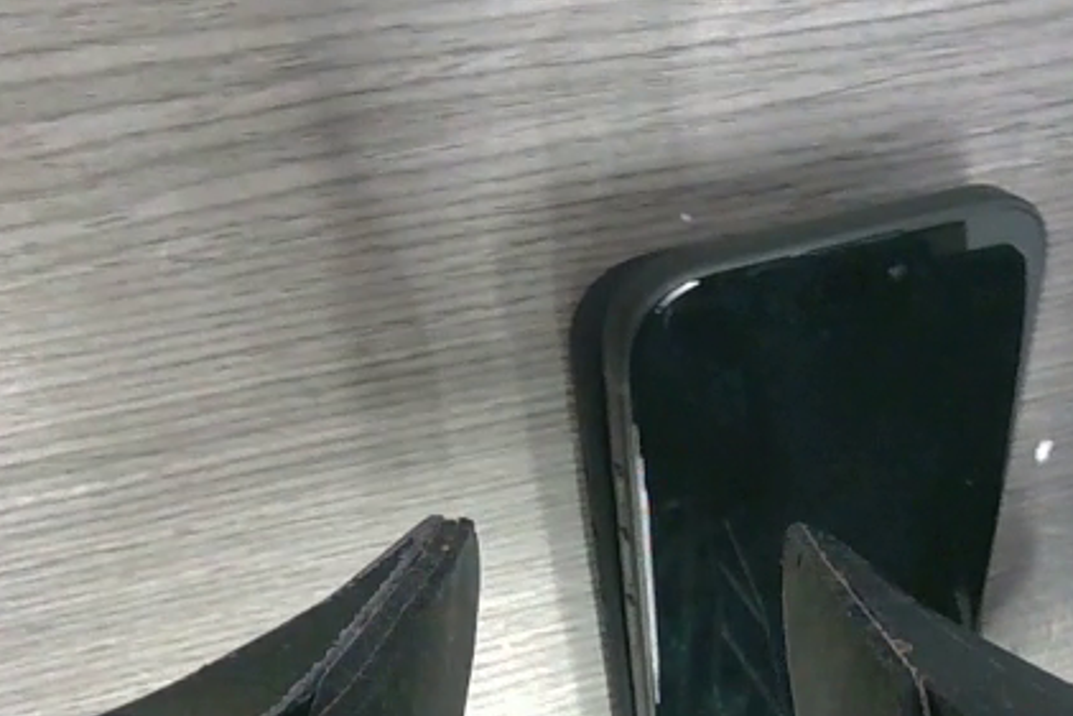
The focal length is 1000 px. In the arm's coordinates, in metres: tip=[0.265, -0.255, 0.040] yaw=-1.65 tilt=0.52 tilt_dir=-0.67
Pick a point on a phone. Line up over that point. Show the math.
Phone: at (819, 373)
Spot straight below the gripper: (602, 502)
Gap right in the picture ≈ 0.033 m
Gap up in the picture ≈ 0.021 m
Picture right, in the arm's axes = (cos(yaw), sin(yaw)) = (cos(-1.65), sin(-1.65)) = (-0.079, -0.997)
Picture up, in the arm's axes = (-sin(yaw), cos(yaw)) = (0.997, -0.079)
Move = gap right * picture right + gap up * picture up = 0.033 * (-0.079, -0.997) + 0.021 * (0.997, -0.079) = (0.018, -0.035) m
Target = tip + move = (0.265, -0.255) + (0.018, -0.035) = (0.283, -0.290) m
Length of the move = sqrt(0.018^2 + (-0.035)^2) = 0.039 m
Lined up before moving (within 0.02 m)? 0.039 >= 0.02, so no
